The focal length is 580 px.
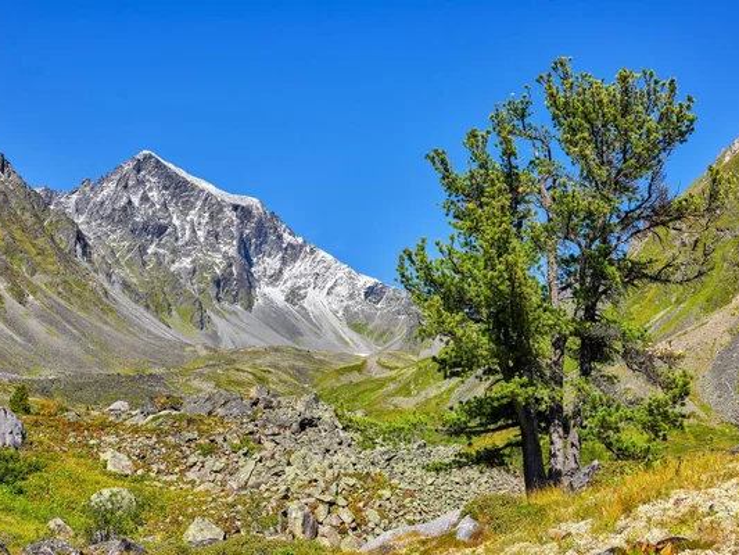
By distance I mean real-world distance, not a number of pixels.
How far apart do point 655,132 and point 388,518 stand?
23173mm

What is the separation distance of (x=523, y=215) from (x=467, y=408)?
27.3ft

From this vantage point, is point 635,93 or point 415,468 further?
point 415,468

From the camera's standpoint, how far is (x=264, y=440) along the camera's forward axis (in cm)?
4875

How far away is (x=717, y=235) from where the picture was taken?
20.9 metres

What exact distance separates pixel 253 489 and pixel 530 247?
25618 millimetres

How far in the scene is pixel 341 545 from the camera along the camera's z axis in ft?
89.6

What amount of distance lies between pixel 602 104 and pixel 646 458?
12403 mm

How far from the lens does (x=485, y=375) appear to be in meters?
20.4

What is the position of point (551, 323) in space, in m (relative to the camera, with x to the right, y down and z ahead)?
(6.04, 1.55, 19.38)

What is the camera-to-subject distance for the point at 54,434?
46.0 metres

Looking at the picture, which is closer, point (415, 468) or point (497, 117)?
point (497, 117)

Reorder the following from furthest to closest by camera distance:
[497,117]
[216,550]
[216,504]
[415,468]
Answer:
1. [415,468]
2. [216,504]
3. [497,117]
4. [216,550]

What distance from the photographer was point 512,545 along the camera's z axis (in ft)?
44.3

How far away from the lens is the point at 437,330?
18561mm

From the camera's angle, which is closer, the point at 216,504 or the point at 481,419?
the point at 481,419

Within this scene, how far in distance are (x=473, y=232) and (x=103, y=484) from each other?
91.5 ft

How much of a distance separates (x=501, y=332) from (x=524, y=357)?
123cm

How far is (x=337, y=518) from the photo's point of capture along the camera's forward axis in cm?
3054

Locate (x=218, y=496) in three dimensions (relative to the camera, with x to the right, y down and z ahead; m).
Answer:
(-9.47, 13.68, 35.89)

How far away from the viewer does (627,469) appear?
16.2 meters

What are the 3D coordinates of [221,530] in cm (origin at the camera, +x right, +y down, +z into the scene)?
(-738, 1258, 2848)

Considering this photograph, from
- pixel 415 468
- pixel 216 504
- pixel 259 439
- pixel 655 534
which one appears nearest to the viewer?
pixel 655 534
